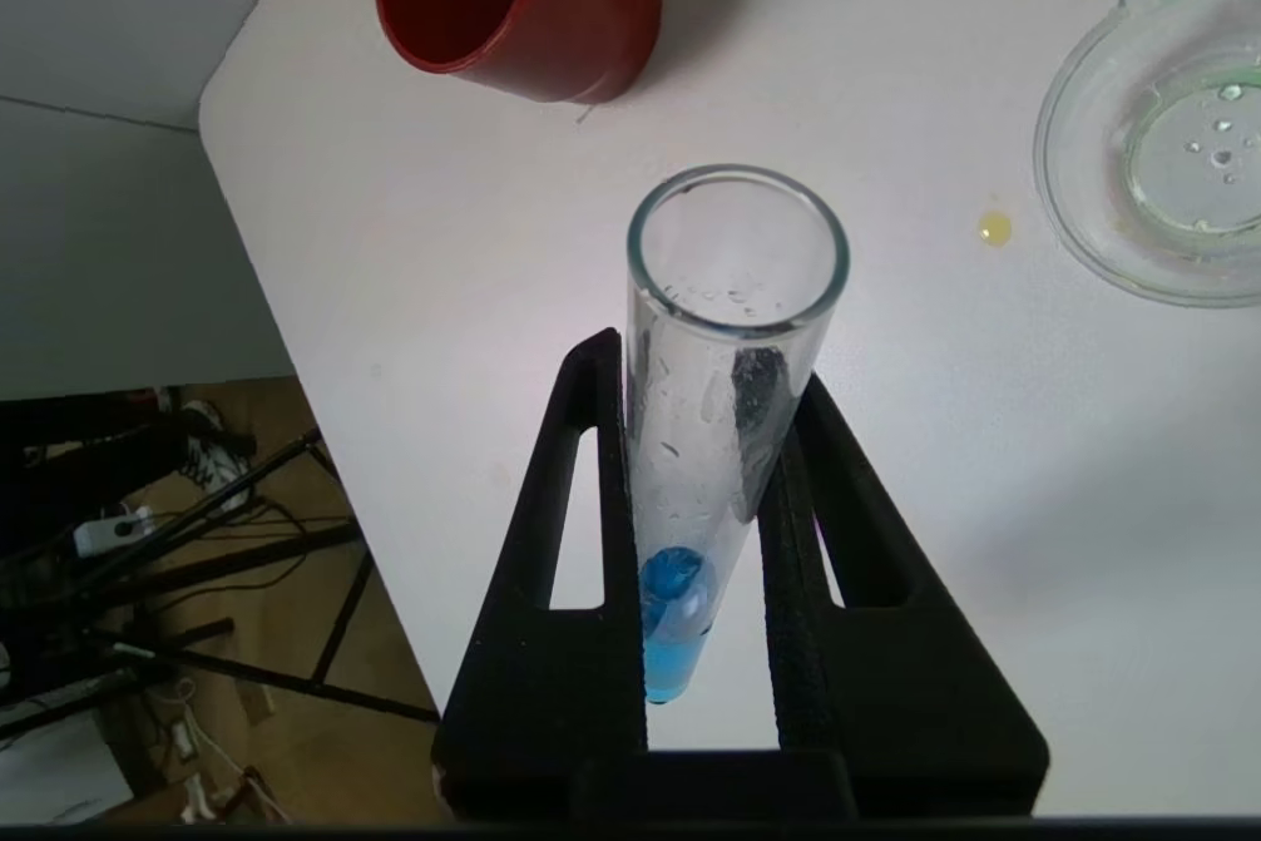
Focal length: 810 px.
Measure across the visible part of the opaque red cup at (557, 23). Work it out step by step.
True span ≈ 11.3 cm
Edges: (380, 23), (661, 23)
Span in pixels = 661 - 380 = 281 px
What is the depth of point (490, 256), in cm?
40.6
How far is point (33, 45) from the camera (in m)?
0.451
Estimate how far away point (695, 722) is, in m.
0.356
